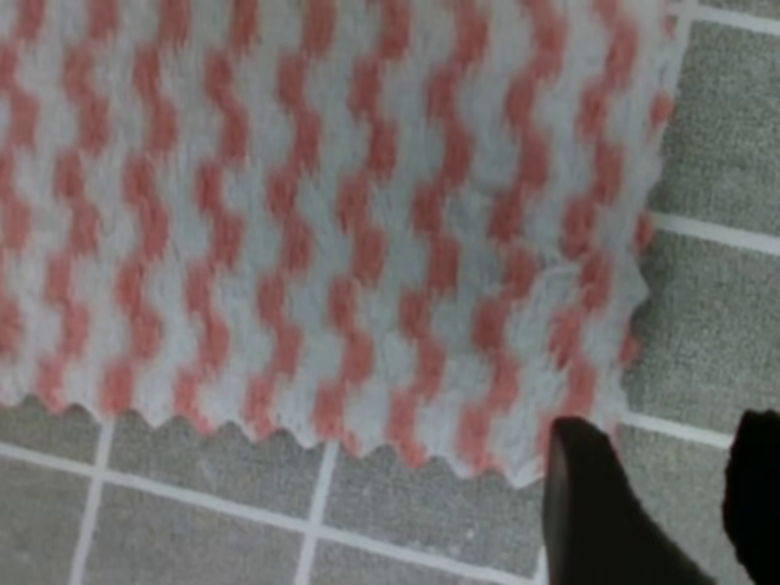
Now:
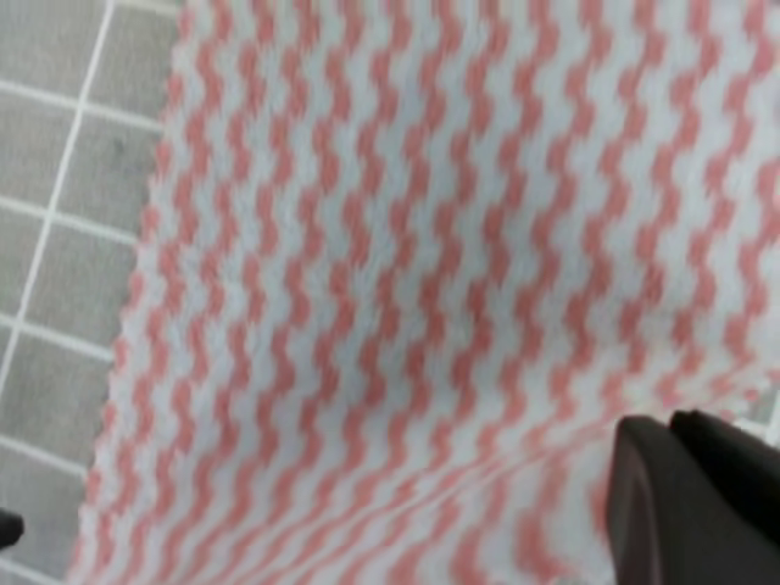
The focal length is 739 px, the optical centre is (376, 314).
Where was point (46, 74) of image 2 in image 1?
out of view
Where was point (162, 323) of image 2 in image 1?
out of view
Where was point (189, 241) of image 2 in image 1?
out of view
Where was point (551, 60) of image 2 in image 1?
out of view
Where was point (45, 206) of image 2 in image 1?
out of view
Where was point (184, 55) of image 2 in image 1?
out of view
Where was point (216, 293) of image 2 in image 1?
out of view
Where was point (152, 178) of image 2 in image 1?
out of view
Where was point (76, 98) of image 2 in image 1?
out of view
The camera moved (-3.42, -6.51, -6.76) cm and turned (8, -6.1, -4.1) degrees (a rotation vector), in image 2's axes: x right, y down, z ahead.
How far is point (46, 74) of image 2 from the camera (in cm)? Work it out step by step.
In image 1: out of view, so can't triangulate
Depth ~ 26.3 cm
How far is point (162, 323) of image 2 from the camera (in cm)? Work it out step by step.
In image 1: out of view, so can't triangulate
Depth ~ 24.8 cm
